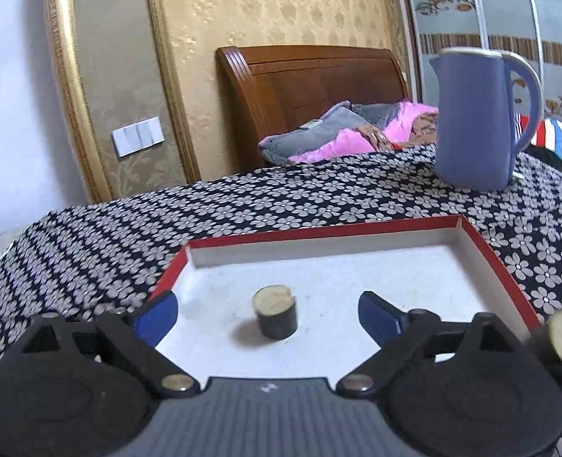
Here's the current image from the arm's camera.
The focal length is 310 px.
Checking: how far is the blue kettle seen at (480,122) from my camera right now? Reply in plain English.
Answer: Seen from the camera, the blue kettle seen at (480,122) lies at a depth of 38.8 centimeters.
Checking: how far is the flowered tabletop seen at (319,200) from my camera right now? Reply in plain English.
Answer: Seen from the camera, the flowered tabletop seen at (319,200) lies at a depth of 46.6 centimeters.
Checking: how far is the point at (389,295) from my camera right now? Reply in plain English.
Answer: Seen from the camera, the point at (389,295) lies at a depth of 26.5 centimeters.
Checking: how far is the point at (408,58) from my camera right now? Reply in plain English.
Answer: Seen from the camera, the point at (408,58) lies at a depth of 246.8 centimeters.
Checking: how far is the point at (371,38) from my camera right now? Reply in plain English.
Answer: Seen from the camera, the point at (371,38) lies at a depth of 194.8 centimeters.
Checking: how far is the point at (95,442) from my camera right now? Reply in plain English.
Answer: Seen from the camera, the point at (95,442) lies at a depth of 3.8 centimeters.
